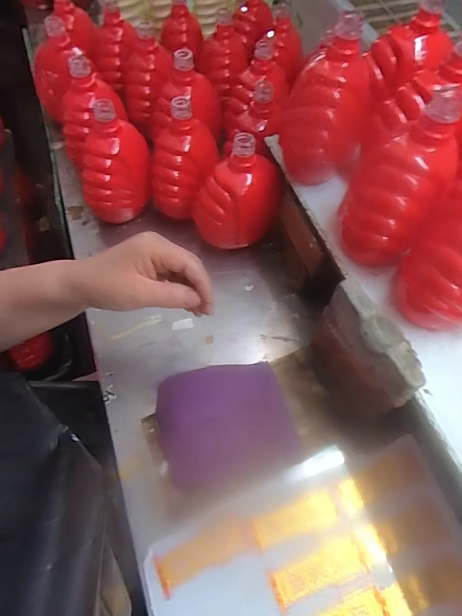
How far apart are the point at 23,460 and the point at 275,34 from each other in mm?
727

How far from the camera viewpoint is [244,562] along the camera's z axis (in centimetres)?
38.3

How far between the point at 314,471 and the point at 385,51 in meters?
0.502

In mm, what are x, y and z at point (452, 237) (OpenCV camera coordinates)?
(185, -59, 324)

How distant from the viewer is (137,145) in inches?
22.00

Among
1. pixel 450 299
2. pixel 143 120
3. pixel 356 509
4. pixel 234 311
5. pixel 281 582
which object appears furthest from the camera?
pixel 143 120

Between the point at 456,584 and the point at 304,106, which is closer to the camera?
the point at 456,584

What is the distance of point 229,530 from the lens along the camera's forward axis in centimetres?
39.6

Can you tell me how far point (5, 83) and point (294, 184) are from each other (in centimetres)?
124.4

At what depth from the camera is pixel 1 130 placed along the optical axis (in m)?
0.882

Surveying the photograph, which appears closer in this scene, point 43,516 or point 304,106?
point 43,516

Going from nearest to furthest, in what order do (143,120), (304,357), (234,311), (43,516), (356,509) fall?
(43,516), (356,509), (304,357), (234,311), (143,120)

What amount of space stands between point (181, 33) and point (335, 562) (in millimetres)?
802

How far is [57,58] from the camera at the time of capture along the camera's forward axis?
2.003 feet

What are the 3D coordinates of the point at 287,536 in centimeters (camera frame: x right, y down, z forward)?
(5.8, 23.4, 39.7)

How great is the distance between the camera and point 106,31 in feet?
2.063

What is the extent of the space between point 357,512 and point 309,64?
492 millimetres

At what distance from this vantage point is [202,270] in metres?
0.347

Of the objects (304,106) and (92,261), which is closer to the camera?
(92,261)

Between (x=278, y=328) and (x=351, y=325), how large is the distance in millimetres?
153

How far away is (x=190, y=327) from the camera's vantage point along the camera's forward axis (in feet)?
1.702

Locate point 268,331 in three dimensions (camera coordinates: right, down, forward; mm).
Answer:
(51, 32, 524)

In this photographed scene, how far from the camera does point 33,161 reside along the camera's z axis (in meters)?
1.321
